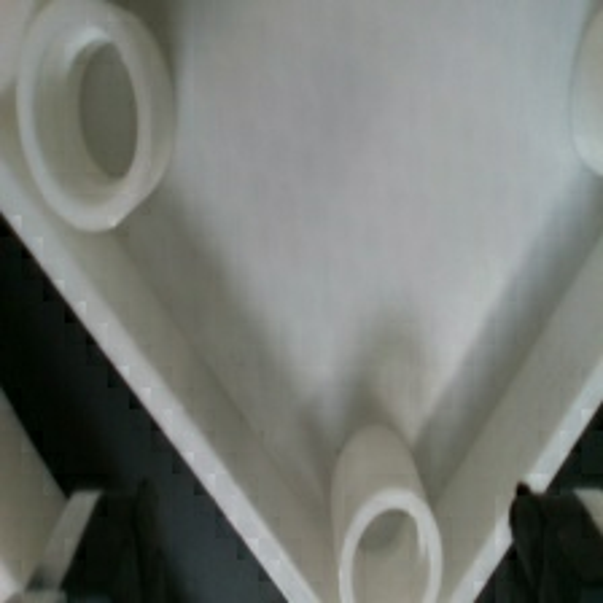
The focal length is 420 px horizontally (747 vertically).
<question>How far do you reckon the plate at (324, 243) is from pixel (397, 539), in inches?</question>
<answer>2.8 in.</answer>
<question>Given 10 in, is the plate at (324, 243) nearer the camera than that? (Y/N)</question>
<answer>Y.</answer>
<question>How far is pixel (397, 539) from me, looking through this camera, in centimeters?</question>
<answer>16.1 cm.</answer>
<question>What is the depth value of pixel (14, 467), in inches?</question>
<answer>5.5 in.</answer>
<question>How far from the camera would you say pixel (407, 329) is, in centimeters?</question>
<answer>15.0 cm.</answer>
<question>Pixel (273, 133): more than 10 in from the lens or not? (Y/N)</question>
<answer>N.</answer>
